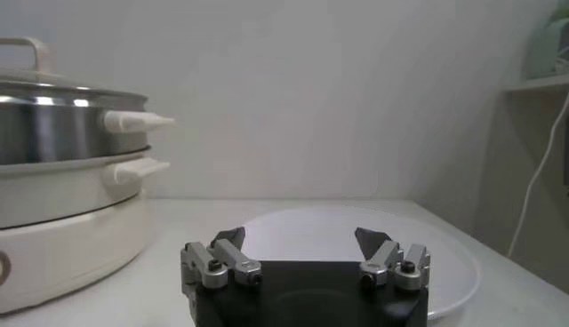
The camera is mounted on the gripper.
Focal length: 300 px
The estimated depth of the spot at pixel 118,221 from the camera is 34.5 centimeters.
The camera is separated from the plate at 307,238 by 43.9 centimeters.
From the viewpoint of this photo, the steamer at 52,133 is 27.9 centimeters away.
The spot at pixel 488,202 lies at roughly 67.8 centimeters from the camera.
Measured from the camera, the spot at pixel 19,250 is 26.7 centimeters away.
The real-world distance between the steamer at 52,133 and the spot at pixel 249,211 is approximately 35.3 centimeters.
